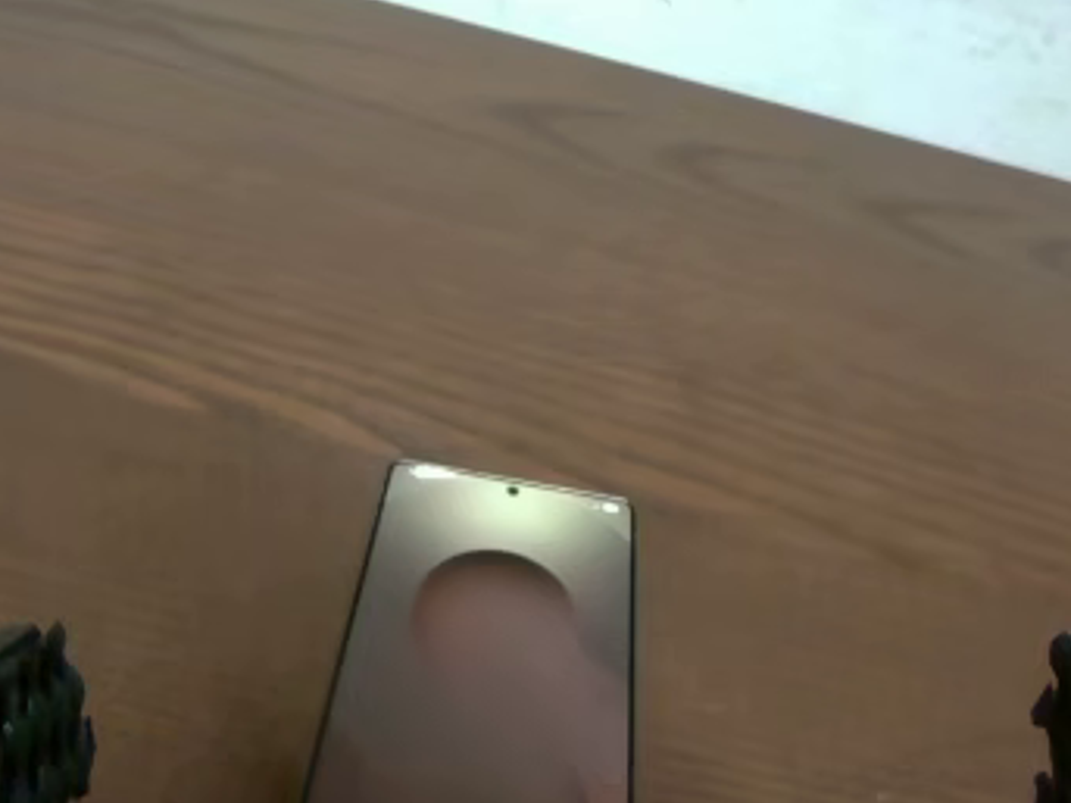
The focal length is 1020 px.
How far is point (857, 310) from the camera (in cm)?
45.6
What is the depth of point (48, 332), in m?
0.33
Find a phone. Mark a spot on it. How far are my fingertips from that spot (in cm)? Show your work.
Where the fingertips would meet: pixel (575, 689), depth ≈ 9.5 cm
Phone: pixel (469, 776), depth ≈ 24.9 cm
Ahead = object depth − fingertip depth = 24.9 − 9.5 = 15.4 cm
Right of the fingertips ≈ -2.8 cm
Down from the fingertips ≈ 7.6 cm
Straight-line distance = √(ahead² + right² + down²) = √(15.4² + (-2.8)² + 7.6²) = 17.4 cm
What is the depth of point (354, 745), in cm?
24.7
